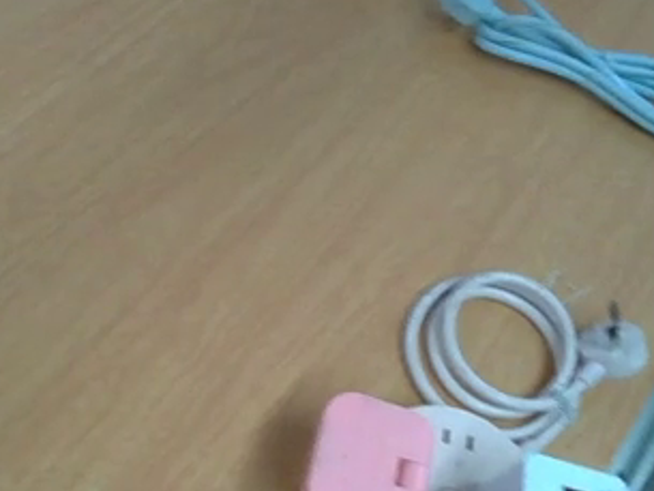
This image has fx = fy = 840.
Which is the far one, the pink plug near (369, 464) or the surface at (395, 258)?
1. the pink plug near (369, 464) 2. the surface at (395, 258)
2.
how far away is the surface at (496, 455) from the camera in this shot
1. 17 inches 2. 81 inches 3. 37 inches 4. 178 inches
1.
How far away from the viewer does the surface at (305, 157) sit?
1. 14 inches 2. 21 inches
2.
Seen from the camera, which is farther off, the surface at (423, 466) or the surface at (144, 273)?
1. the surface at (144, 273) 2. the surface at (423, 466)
1.
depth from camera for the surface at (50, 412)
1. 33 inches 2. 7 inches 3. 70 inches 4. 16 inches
4.
